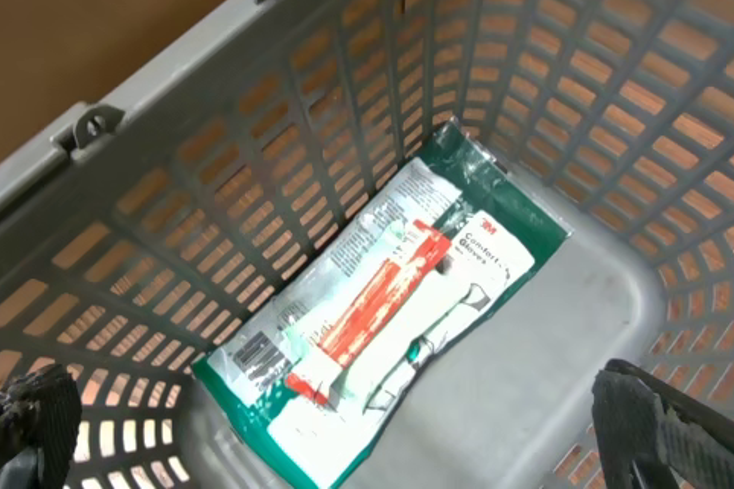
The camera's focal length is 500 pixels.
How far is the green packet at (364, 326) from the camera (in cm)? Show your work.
True span ≈ 29.0 cm
Opposite edges: (247, 444), (509, 182)
Apparent span = √((509 − 247)² + (444 − 182)²) = 371 px
Distance = focal length × true span / apparent span = 500 × 29.0 / 371 = 39.1 cm
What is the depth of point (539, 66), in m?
0.325
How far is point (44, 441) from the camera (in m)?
0.076
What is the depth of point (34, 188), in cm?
18.7
